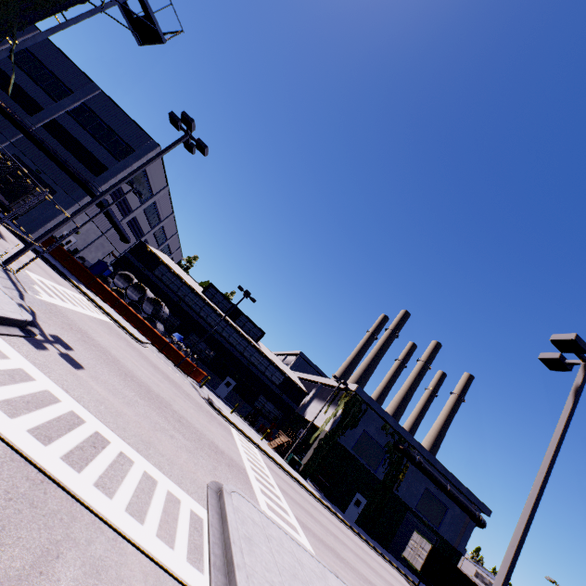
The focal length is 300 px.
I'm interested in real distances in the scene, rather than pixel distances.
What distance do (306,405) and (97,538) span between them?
38.9 m

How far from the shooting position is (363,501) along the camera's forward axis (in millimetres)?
31142

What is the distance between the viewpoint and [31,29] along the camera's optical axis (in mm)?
29888

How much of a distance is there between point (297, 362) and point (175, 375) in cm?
3956

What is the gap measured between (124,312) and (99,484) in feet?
86.2

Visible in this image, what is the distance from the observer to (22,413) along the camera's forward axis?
518 cm

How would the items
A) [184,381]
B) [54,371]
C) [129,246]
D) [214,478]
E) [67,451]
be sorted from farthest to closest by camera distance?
1. [129,246]
2. [184,381]
3. [214,478]
4. [54,371]
5. [67,451]

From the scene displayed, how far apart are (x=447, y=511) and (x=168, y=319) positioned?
39.9 metres

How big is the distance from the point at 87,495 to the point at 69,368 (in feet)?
16.6

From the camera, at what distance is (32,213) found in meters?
27.0

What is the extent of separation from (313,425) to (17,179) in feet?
121

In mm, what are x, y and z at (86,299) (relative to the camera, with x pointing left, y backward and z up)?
(15831, -22715, -489)

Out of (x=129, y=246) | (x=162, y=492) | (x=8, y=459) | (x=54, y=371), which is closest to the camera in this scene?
(x=8, y=459)

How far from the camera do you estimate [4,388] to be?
17.7 feet

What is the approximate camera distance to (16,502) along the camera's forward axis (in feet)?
11.9

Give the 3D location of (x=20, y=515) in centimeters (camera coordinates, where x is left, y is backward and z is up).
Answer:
(325, -352, -266)

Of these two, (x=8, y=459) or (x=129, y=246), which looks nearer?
(x=8, y=459)

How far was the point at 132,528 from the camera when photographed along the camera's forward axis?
4.80 meters

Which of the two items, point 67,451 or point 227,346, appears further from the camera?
point 227,346

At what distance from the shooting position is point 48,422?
18.1ft

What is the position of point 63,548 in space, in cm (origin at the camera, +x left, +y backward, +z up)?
(279, -357, -310)

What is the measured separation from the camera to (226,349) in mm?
38718

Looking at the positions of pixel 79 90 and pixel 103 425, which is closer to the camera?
pixel 103 425
